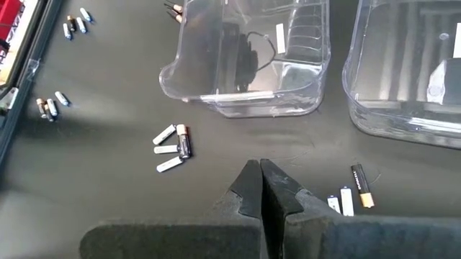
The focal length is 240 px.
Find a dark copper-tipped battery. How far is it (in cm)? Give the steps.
Location: (357, 170)
Endpoints: (355, 164), (369, 207)
Span in the image = √((369 − 355)² + (207 − 164)²) = 45 px
Actual span ≈ 4.4 cm
Distance = focal length × actual span / span in the image = 240 × 4.4 / 45 = 23.5 cm
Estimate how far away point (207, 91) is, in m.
0.35
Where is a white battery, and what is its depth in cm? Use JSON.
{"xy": [176, 161], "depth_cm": 33.8}
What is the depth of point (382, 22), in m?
0.28
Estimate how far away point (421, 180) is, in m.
0.23
